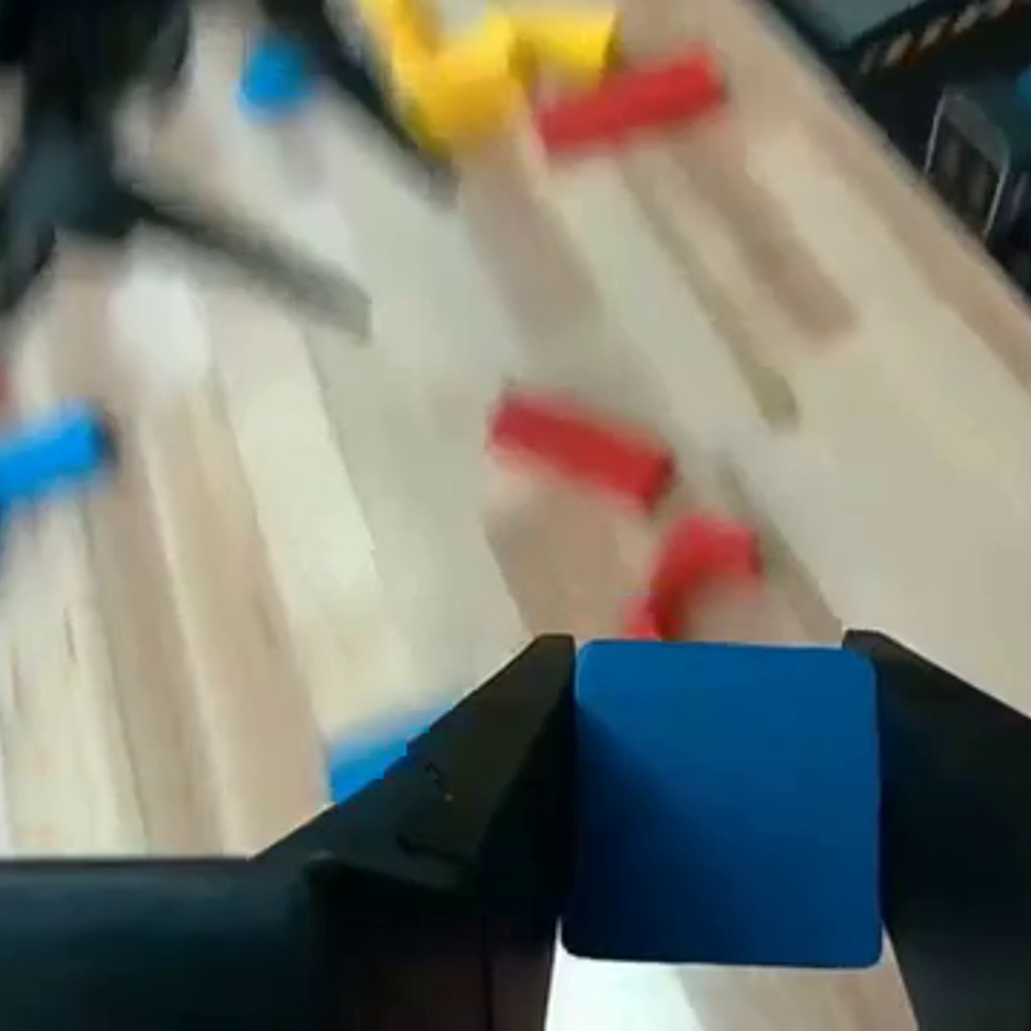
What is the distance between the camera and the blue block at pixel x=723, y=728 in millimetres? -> Approximately 87 millimeters
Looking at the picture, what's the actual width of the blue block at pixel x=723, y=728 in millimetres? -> Approximately 28 millimeters
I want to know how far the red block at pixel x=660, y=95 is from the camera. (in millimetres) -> Approximately 434 millimeters
